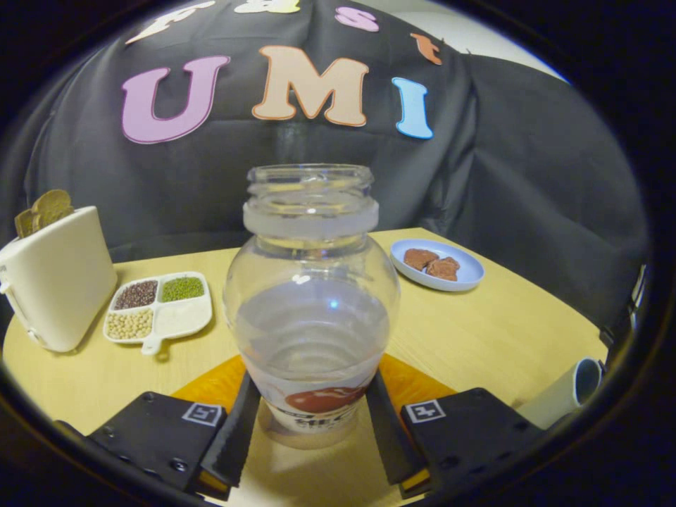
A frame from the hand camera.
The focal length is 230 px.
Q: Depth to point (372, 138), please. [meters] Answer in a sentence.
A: From the viewpoint of this photo, point (372, 138) is 0.617 meters away.
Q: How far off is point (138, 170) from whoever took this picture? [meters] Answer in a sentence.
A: From the viewpoint of this photo, point (138, 170) is 0.361 meters away.
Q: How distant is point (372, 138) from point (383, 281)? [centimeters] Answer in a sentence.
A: From point (383, 281) to point (372, 138) it is 68.6 centimeters.
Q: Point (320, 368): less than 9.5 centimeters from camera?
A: Yes
